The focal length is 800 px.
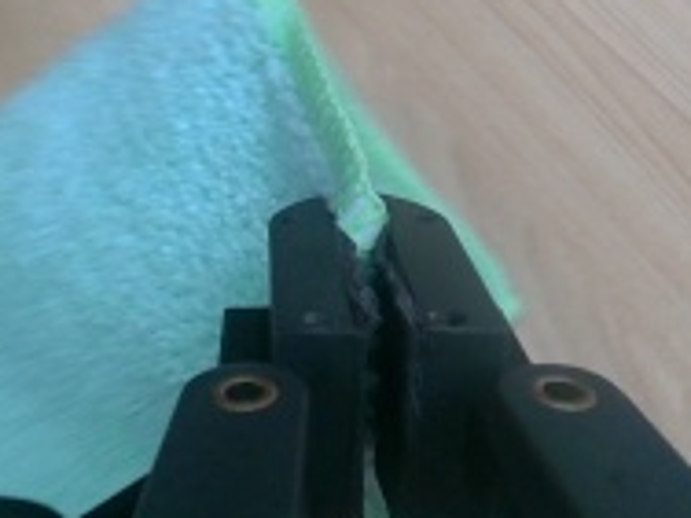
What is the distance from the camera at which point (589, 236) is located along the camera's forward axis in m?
0.208

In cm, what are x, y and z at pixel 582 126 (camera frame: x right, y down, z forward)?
(6.4, -3.6, 22.2)

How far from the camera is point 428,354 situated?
3.07 inches

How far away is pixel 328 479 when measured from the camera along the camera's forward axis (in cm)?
7.9

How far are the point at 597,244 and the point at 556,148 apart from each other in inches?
1.14

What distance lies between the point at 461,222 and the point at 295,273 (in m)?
0.121

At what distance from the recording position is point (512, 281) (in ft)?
0.660

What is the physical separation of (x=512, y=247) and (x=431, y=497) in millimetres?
132

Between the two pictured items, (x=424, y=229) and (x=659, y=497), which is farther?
(x=424, y=229)

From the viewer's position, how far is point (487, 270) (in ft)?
0.659

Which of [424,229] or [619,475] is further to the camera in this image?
[424,229]

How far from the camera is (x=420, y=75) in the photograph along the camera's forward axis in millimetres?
225

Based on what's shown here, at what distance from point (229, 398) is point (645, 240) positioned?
0.163 meters

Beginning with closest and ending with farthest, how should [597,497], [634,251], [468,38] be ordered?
1. [597,497]
2. [634,251]
3. [468,38]

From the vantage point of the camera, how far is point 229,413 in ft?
0.225

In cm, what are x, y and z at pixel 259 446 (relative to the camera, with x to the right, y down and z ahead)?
(-0.7, 1.5, 6.5)

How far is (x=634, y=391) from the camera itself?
19.2 cm
